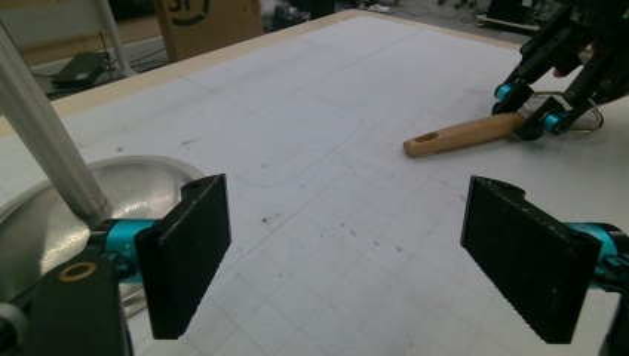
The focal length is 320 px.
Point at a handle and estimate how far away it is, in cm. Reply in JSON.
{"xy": [472, 132], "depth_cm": 28.3}
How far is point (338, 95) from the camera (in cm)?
36.4
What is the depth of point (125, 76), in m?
1.66
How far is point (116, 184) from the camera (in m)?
0.23
